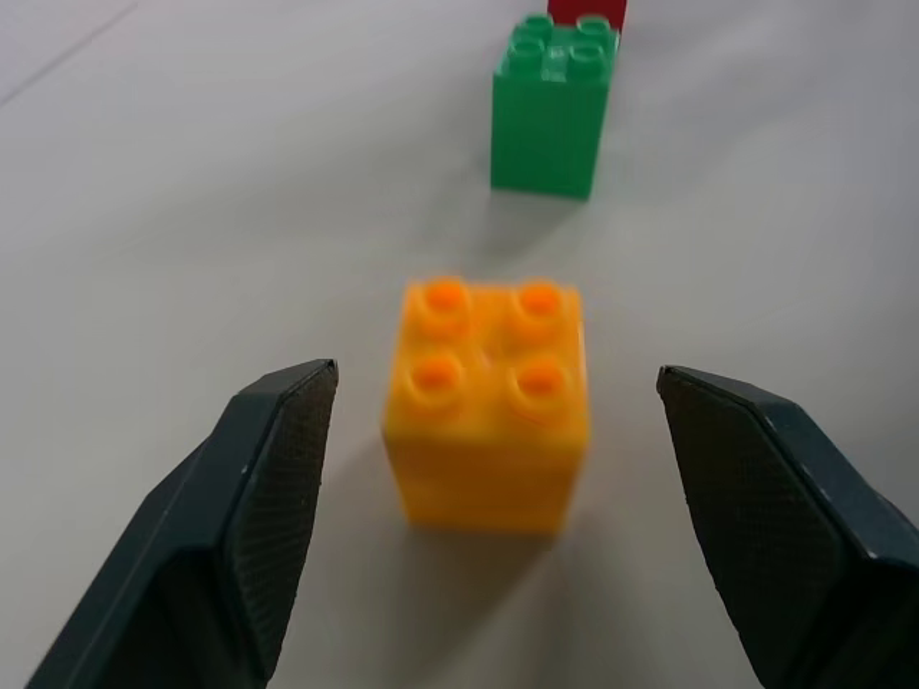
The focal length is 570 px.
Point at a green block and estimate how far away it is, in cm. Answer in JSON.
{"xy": [552, 104], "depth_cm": 14.8}
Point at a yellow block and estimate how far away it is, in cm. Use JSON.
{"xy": [487, 405], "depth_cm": 8.5}
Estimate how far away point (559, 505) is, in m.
0.094
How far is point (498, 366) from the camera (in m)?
0.089
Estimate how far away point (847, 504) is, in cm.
6.0
